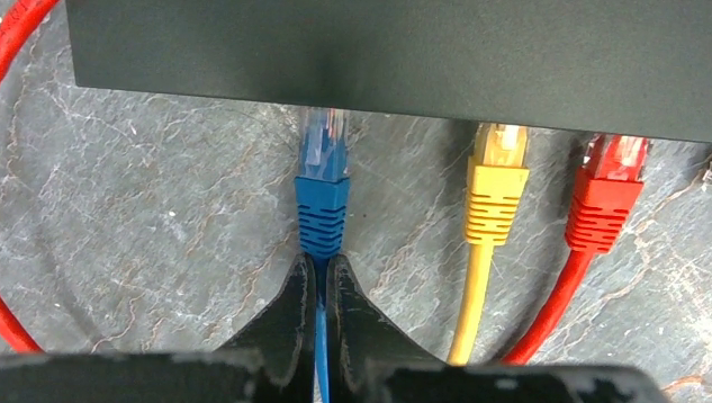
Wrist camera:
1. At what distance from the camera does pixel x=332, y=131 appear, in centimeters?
12.6 cm
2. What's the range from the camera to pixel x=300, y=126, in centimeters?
13.6 cm
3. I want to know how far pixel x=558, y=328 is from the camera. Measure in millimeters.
157 mm
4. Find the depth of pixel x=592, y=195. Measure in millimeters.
126 mm
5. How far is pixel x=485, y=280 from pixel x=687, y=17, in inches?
3.0 in
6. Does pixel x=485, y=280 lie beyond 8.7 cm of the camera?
yes
